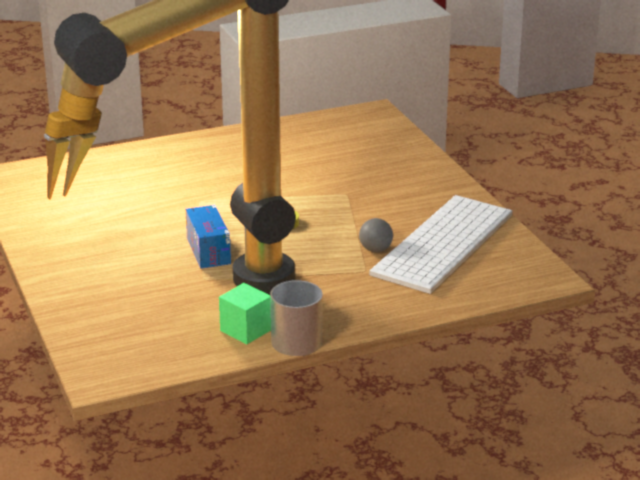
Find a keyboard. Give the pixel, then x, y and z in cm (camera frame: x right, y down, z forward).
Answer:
(441, 244), at (23.6, 0.9, 288.2)

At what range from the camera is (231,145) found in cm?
330.8

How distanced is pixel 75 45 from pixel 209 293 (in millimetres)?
620

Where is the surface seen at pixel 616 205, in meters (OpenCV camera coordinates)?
(0.875, -0.102, 4.374)

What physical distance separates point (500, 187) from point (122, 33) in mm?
2283

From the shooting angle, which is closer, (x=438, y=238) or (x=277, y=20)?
(x=277, y=20)

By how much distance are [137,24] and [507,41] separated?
2829mm

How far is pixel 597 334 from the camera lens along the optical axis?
12.360 ft

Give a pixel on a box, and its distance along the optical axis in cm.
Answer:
[208,236], 280.5 cm

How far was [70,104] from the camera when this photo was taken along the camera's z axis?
2.40 meters

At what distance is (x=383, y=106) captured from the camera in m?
3.49

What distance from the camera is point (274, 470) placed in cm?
328.8

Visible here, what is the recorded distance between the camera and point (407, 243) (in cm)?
288.9

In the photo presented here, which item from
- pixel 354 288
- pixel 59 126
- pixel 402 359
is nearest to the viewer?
pixel 59 126

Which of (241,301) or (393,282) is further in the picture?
(393,282)

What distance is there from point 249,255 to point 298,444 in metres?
0.77

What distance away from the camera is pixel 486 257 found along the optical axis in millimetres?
2872

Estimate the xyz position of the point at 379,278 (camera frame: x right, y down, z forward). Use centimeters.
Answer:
(11.2, 7.3, 280.4)

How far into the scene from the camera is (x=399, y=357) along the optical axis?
12.065ft
